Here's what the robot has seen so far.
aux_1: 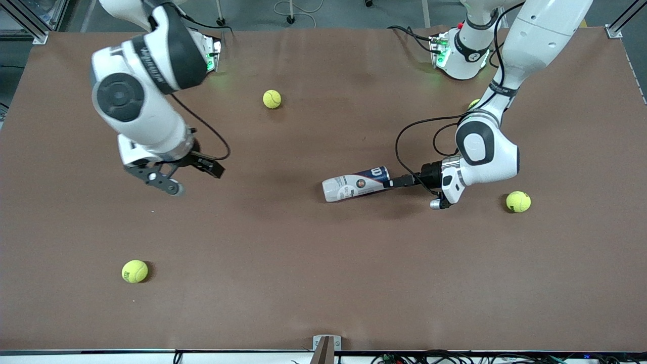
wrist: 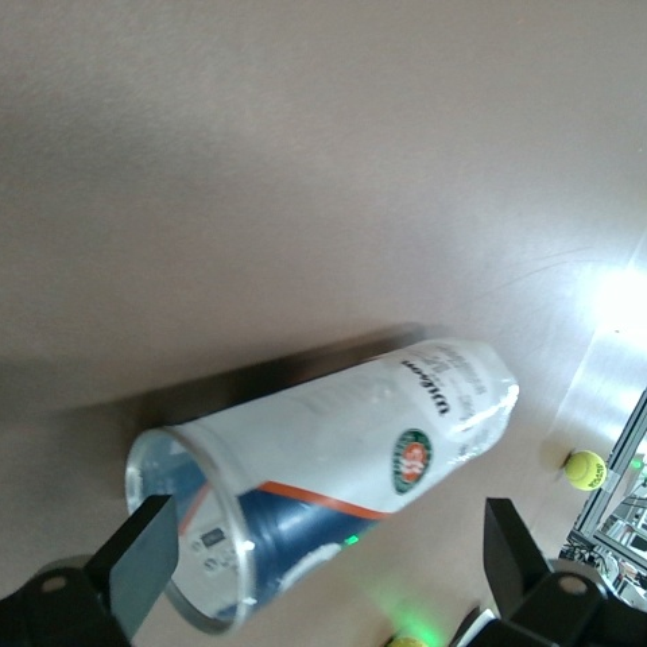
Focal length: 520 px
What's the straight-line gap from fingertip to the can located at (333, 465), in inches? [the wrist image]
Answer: ~1.4 inches
